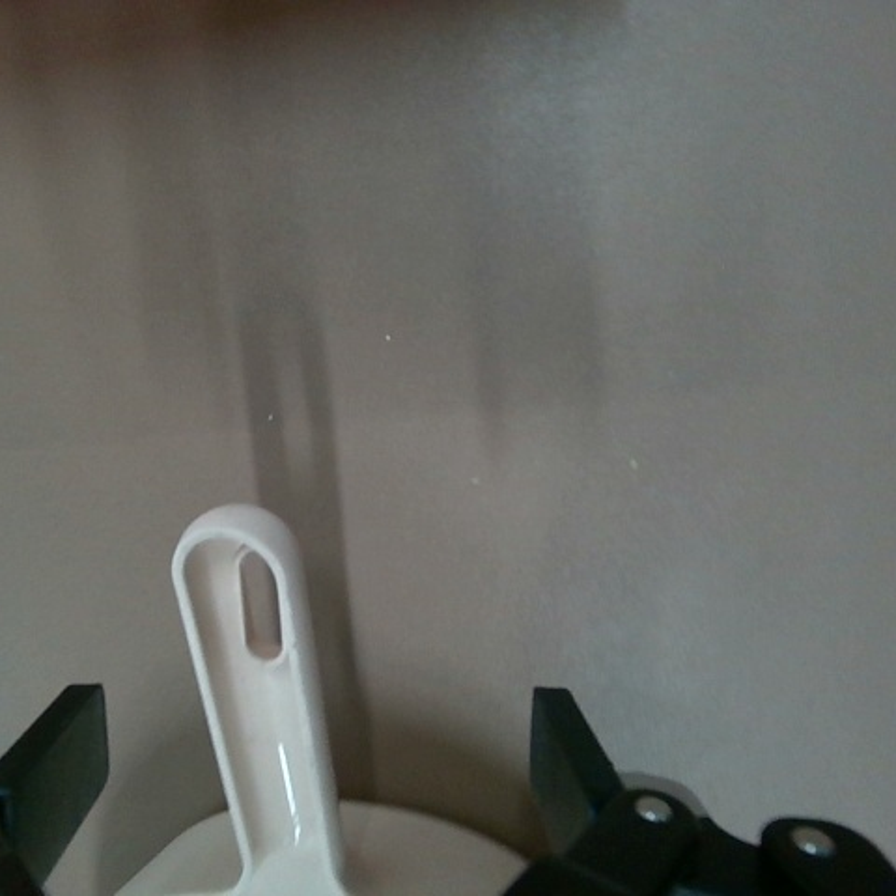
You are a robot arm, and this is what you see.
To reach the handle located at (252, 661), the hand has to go left.
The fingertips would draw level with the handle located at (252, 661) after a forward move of 21 mm.
